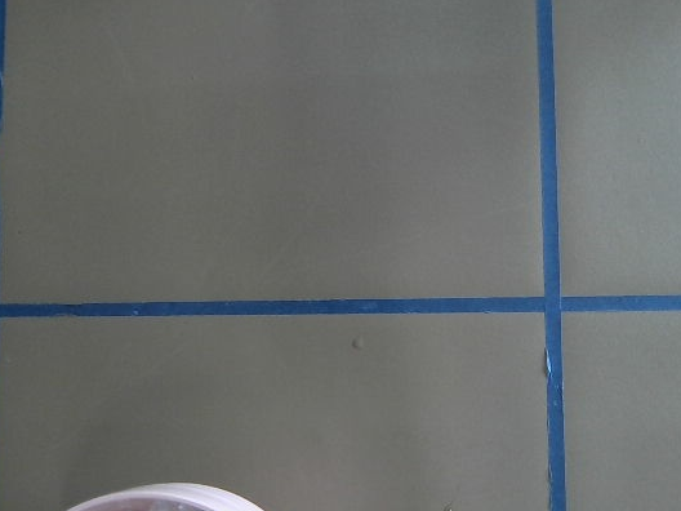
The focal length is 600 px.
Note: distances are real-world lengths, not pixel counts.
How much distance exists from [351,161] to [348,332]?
11.8cm

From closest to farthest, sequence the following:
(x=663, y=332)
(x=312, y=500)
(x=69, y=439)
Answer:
(x=663, y=332)
(x=312, y=500)
(x=69, y=439)

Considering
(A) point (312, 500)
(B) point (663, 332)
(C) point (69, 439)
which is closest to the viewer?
(B) point (663, 332)

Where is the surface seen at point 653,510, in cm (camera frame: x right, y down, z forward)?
(19.9, 16.2, 37.4)

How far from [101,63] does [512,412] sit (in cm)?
38.3

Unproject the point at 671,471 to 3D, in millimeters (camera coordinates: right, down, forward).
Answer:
(210, 138, 373)

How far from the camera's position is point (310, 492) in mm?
408

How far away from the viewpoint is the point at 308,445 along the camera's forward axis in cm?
41.0

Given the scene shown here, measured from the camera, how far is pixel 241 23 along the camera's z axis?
42.9cm

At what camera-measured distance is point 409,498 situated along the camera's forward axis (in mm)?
397

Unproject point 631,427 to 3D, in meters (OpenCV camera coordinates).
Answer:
(0.187, 0.111, 0.378)

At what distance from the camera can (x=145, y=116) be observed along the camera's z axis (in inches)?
17.27

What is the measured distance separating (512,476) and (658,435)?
96 mm

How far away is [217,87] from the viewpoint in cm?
43.1

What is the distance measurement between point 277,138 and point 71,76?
166mm

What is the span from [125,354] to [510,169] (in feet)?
0.982

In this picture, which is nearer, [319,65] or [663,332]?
[663,332]

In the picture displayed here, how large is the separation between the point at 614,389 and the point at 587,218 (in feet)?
0.366

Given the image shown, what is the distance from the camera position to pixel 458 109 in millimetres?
403

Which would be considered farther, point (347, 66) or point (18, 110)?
point (18, 110)

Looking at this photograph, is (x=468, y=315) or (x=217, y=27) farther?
(x=217, y=27)

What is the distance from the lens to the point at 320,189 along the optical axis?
1.364ft

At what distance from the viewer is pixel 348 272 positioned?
16.16 inches
